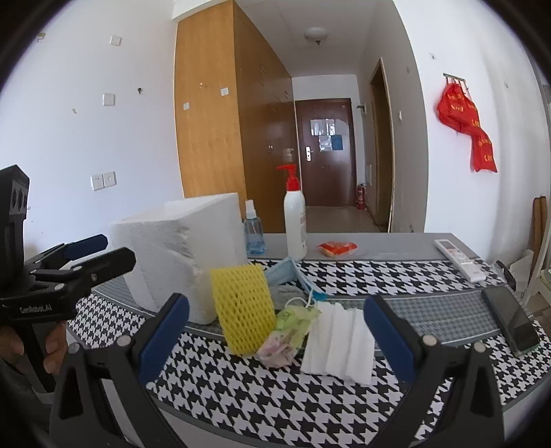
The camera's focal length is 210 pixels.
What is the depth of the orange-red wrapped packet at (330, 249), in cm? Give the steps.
Actual size ≈ 9.0 cm
Opposite edges: (316, 249), (356, 249)
Size in the image = 356 - 316 = 40 px
Distance = focal length × actual size / size in the image = 210 × 9.0 / 40 = 47.2 cm
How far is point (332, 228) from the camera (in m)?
2.745
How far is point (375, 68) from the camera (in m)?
1.590
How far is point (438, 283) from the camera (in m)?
0.295
